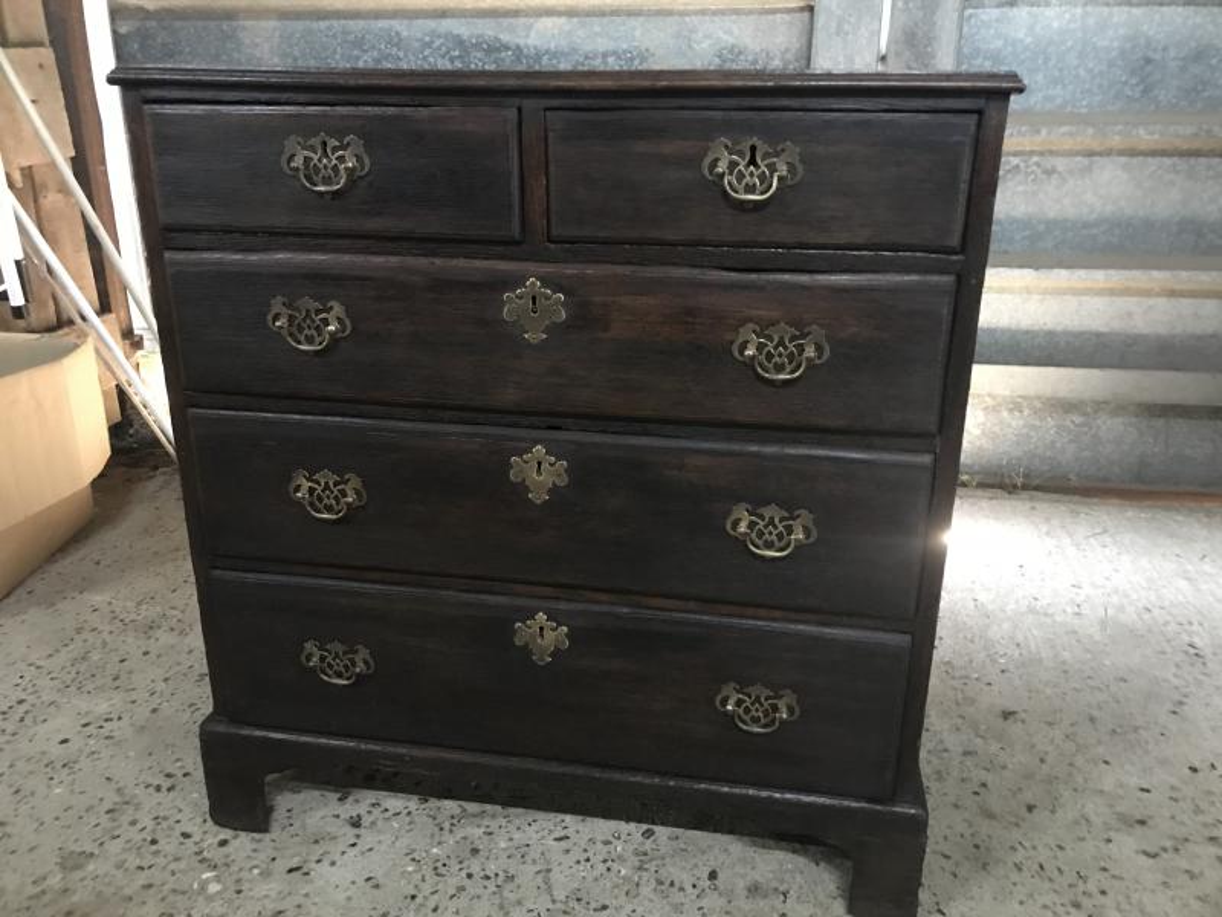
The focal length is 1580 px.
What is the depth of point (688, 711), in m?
1.858
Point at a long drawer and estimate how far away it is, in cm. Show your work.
Pixel: (572, 338)
Opposite edges: (174, 314), (944, 350)
Size in the image = √((944 − 174)² + (350 − 314)²) = 771 px
Physical size ≈ 84.1 cm
Distance = focal length × physical size ÷ size in the image = 1580 × 84.1 ÷ 771 = 172.3 cm
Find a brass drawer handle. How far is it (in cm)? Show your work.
Pixel: (752, 168)
Opposite edges: (700, 165), (801, 170)
Size in the image = √((801 − 700)² + (170 − 165)²) = 101 px
Physical size ≈ 10.4 cm
Distance = focal length × physical size ÷ size in the image = 1580 × 10.4 ÷ 101 = 162.7 cm
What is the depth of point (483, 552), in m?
1.841
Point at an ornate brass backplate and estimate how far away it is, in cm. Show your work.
Pixel: (779, 350)
Opposite edges: (730, 350), (830, 350)
Size in the image = 830 − 730 = 100 px
Physical size ≈ 10.6 cm
Distance = focal length × physical size ÷ size in the image = 1580 × 10.6 ÷ 100 = 167.5 cm
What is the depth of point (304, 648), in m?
1.929
